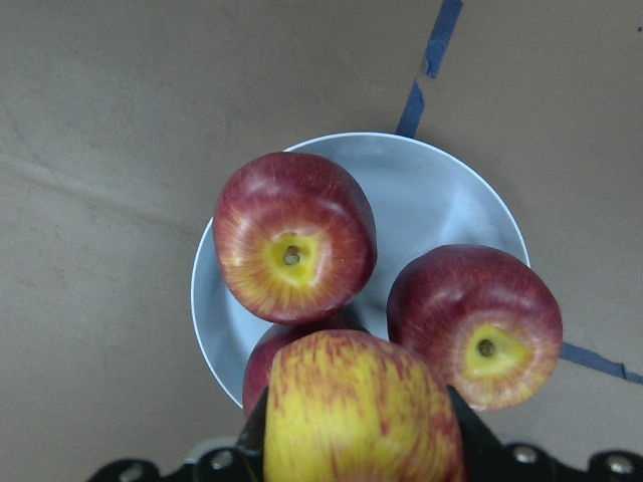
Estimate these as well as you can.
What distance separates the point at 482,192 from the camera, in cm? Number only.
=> 24.0
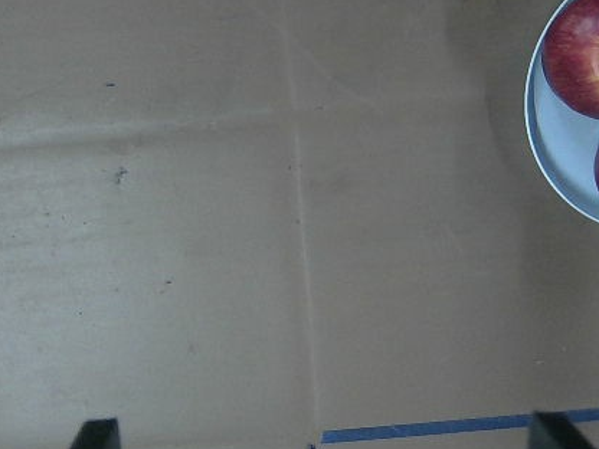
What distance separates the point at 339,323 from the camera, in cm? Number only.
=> 48.1
